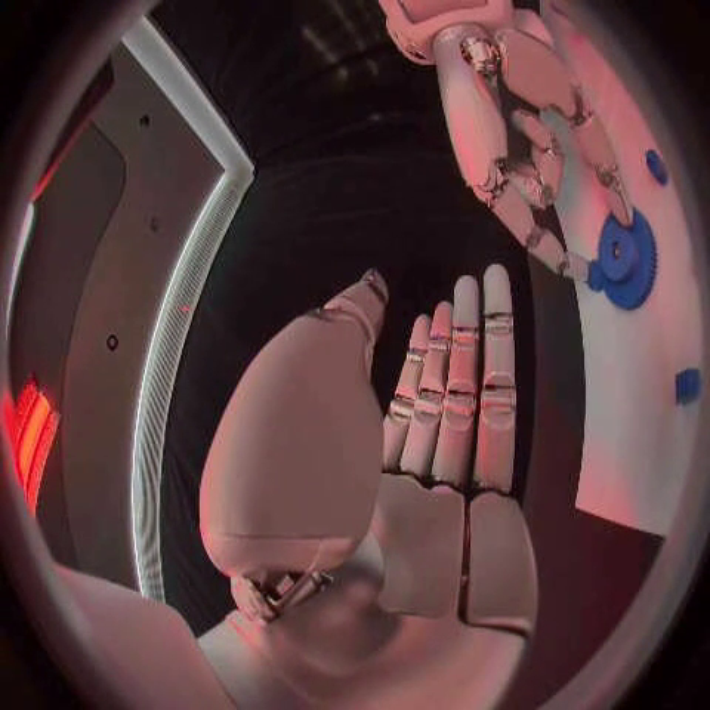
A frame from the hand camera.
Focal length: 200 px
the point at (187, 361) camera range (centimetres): 97.1
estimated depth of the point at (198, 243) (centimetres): 105.9
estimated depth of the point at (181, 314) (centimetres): 99.8
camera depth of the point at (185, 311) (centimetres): 101.9
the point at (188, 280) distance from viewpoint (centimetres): 102.6
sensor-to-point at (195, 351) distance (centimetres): 94.5
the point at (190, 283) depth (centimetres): 103.3
